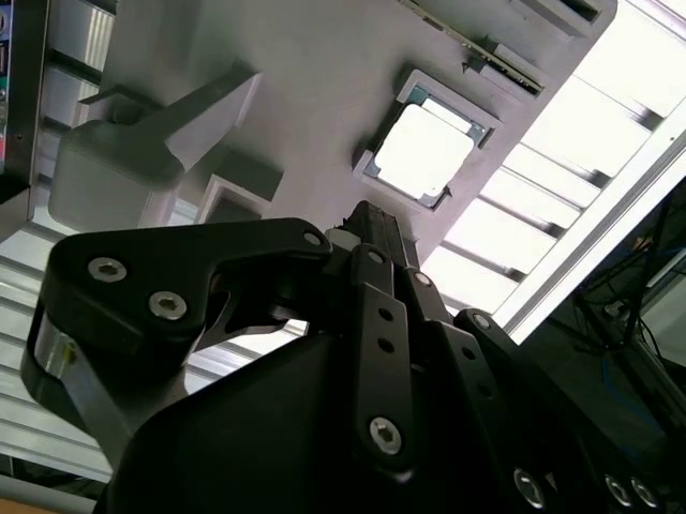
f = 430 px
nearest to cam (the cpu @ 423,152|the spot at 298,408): spot at 298,408
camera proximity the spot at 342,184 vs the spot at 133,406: spot at 133,406
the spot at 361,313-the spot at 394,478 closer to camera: spot at 394,478
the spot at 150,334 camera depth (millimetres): 66
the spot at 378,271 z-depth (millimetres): 114
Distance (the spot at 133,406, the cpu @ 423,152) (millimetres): 196
